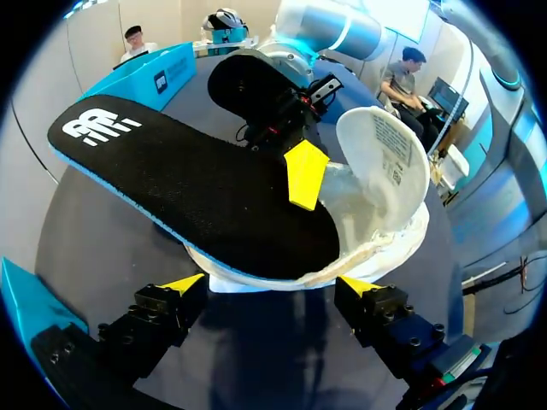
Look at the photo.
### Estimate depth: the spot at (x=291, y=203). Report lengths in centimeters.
11.4 cm.

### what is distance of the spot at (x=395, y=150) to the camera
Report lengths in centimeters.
8.6 cm.

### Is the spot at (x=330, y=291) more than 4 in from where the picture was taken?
Yes.

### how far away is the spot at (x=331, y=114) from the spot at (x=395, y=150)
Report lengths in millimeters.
336 mm.

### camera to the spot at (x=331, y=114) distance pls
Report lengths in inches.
14.2 in.

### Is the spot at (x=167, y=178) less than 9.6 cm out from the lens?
Yes.

